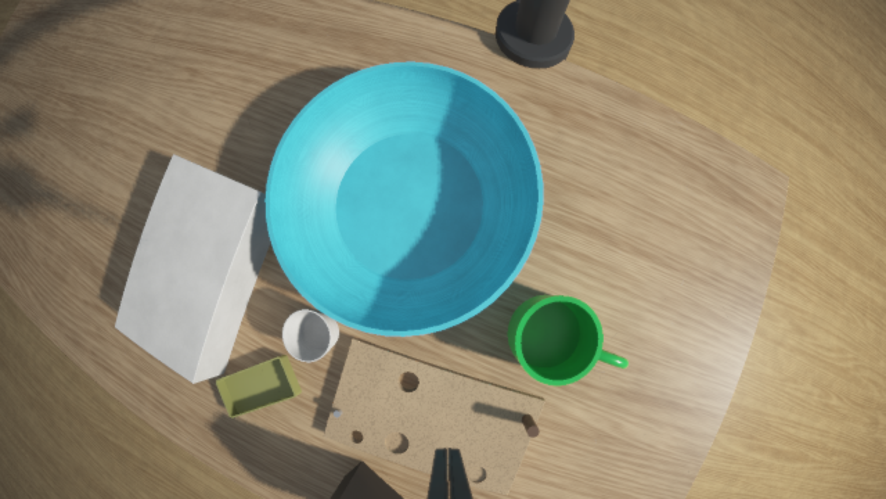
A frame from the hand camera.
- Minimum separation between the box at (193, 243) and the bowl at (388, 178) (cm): 1.2 cm
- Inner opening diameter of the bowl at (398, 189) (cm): 23.8 cm
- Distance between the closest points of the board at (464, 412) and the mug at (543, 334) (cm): 2.5 cm
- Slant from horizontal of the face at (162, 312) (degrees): 0 deg
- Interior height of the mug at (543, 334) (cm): 5.8 cm
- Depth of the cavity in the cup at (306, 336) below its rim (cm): 4.0 cm
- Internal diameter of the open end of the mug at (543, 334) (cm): 6.9 cm
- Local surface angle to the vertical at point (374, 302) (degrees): 40 deg
